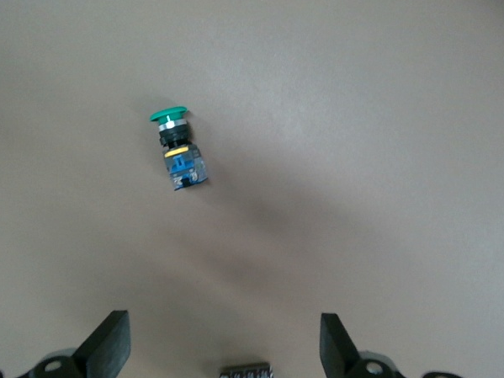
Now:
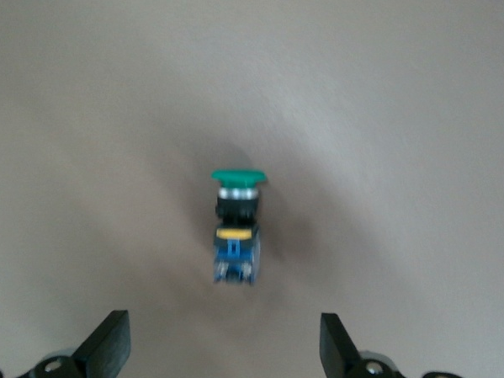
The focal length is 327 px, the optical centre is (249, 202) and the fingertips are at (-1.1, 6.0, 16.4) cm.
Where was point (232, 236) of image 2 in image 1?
[175, 153]
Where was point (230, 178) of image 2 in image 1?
[162, 115]
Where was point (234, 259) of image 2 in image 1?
[183, 170]
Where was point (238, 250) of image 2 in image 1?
[183, 163]
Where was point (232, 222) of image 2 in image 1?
[174, 146]
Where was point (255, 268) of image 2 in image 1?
[199, 172]
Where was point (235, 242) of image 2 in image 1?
[179, 158]
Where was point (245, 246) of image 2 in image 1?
[187, 159]
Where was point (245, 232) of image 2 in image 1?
[182, 148]
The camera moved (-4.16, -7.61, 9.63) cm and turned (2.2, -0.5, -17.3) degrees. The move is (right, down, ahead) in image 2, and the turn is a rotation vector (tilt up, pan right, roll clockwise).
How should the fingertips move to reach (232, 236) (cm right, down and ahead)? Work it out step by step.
Match in image 1: (175, 153)
Lens distortion: small
Without the rotation = (175, 153) rotated by (-2.2, 0.5, 17.3) degrees = (194, 146)
Shift in y = 146 − 236 = -90 px
Pixels from centre = 146 − 202 = -56 px
Depth = (focal length × move down − pixels from centre × move ahead) / shift = (327 × (-7.61) − (-56) × 9.63) / (-90) = (-2488.47 − (-539.28)) / (-90) = -1949.19 / (-90) = 21.7 cm
Right of the camera = (x − centre x) × depth / focal length = (232 − 249) × 21.7 / 327 = -1.1 cm
Down from the camera = (y − centre y) × depth / focal length = (236 − 202) × 21.7 / 327 = 2.3 cm
Offset = (right, down, depth) − fingertips = (-1.1, 2.3, 21.7) − (-1.1, 6.0, 16.4) = (0.0, -3.7, 5.3) cm
Between the fingers? no
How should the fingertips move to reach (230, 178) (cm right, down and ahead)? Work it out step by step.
Match in image 1: (162, 115)
Lens distortion: small
Without the rotation = (162, 115) rotated by (-2.2, 0.5, 17.3) degrees = (193, 107)
Shift in y = 107 − 178 = -71 px
Pixels from centre = 107 − 202 = -95 px
Depth = (focal length × move down − pixels from centre × move ahead) / shift = (327 × (-7.61) − (-95) × 9.63) / (-71) = (-2488.47 − (-914.85)) / (-71) = -1573.62 / (-71) = 22.2 cm
Right of the camera = (x − centre x) × depth / focal length = (230 − 249) × 22.2 / 327 = -1.3 cm
Down from the camera = (y − centre y) × depth / focal length = (178 − 202) × 22.2 / 327 = -1.6 cm
Offset = (right, down, depth) − fingertips = (-1.3, -1.6, 22.2) − (-1.1, 6.0, 16.4) = (-0.2, -7.6, 5.8) cm
Between the fingers? no
